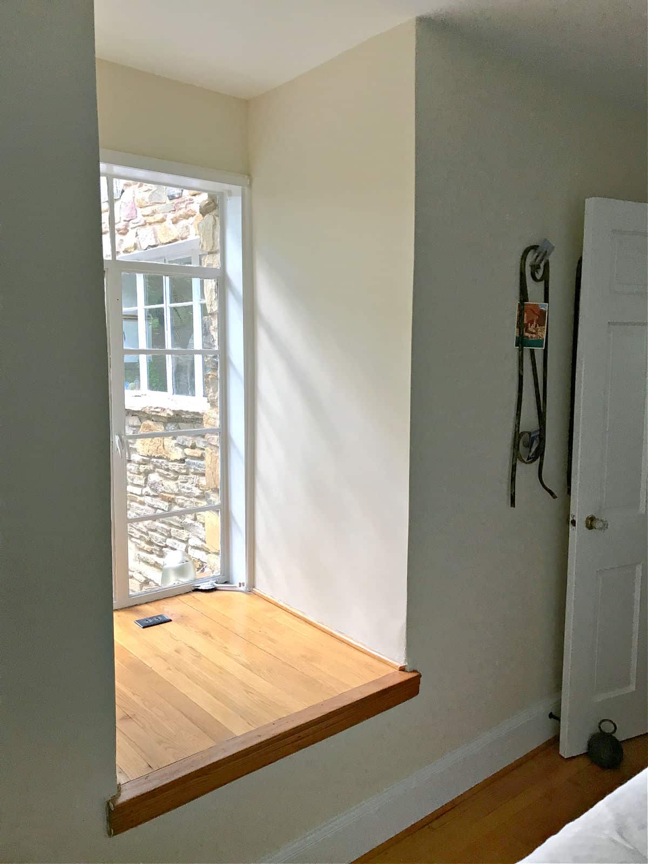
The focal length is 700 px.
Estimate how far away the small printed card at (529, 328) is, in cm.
259.4
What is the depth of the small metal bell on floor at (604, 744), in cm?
269.5
